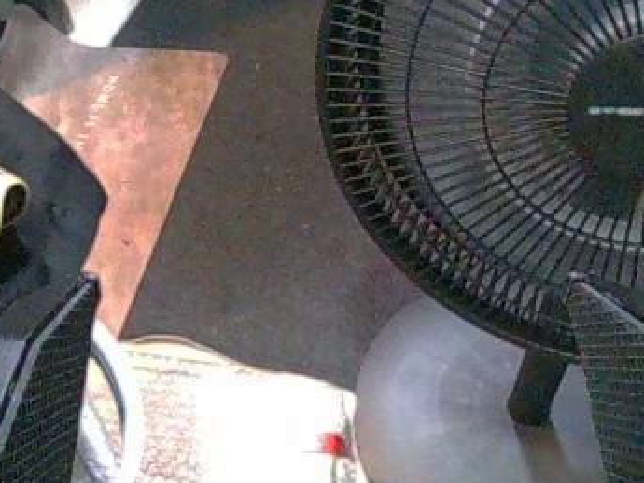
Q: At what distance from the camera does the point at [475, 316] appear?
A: Approximately 43.8 cm.
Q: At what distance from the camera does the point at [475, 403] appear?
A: Approximately 76.4 cm.
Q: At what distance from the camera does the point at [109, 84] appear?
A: Approximately 105.8 cm.
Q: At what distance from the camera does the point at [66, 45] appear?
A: Approximately 110.6 cm.
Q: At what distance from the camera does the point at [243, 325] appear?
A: Approximately 84.1 cm.
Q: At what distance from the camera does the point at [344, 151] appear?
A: Approximately 42.3 cm.
